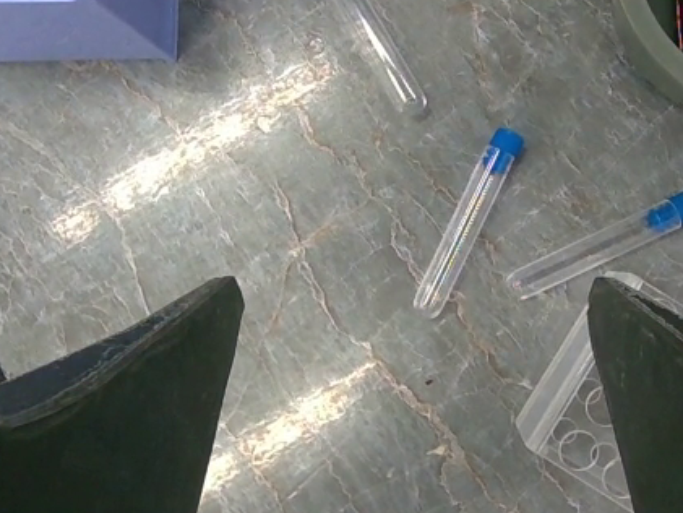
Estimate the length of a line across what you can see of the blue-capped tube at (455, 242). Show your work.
Actual span ≈ 8.4 cm
Edges: (421, 312), (511, 132)
Span in the image = √((511 - 421)² + (312 - 132)²) = 201 px
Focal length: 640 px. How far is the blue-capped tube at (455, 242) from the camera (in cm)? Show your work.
Distance from the camera = focal length · actual span / span in the image = 640 · 8.4 / 201 = 26.7 cm
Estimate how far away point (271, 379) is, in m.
0.269
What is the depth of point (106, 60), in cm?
27.9
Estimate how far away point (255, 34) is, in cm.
27.8
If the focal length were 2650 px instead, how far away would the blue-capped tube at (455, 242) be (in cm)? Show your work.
Distance from the camera = focal length · actual span / span in the image = 2650 · 8.4 / 201 = 110.7 cm
